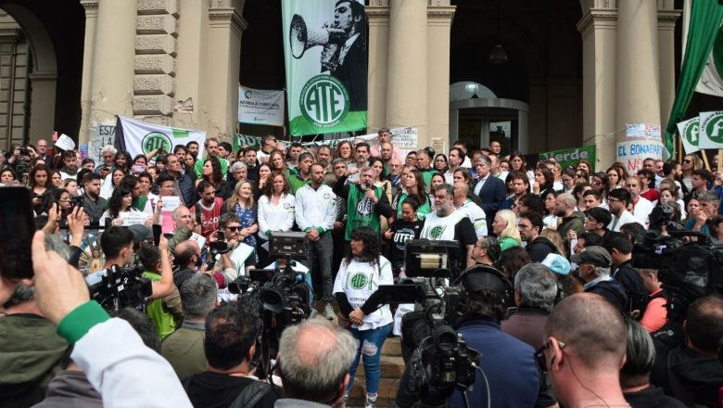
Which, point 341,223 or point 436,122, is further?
point 436,122

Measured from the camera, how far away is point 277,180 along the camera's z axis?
9688 millimetres

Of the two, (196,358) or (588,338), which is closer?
(588,338)

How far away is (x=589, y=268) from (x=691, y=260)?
217cm

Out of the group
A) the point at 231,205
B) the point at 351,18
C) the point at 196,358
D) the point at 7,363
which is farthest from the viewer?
the point at 351,18

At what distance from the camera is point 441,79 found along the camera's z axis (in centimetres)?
1533

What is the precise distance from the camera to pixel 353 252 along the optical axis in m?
7.47

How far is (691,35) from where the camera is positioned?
14.0 m

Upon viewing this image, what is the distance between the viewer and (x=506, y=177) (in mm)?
10594

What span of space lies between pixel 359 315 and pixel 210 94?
34.0ft

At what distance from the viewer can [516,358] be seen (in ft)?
12.3

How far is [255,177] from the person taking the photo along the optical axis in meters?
11.2

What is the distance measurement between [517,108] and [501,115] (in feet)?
1.46

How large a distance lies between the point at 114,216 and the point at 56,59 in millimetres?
16460

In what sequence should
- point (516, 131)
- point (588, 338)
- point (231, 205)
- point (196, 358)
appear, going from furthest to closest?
point (516, 131) → point (231, 205) → point (196, 358) → point (588, 338)

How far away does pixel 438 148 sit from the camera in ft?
48.5

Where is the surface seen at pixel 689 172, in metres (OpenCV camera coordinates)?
(4.99, -0.47, 11.59)

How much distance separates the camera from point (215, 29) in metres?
16.6

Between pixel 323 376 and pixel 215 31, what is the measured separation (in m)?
14.9

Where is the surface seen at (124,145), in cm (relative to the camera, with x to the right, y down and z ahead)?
(-446, -111, 1434)

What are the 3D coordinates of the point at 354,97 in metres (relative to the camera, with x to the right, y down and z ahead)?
(-0.13, -2.01, 14.43)

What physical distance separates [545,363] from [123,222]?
21.5 ft

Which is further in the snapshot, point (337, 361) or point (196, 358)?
point (196, 358)
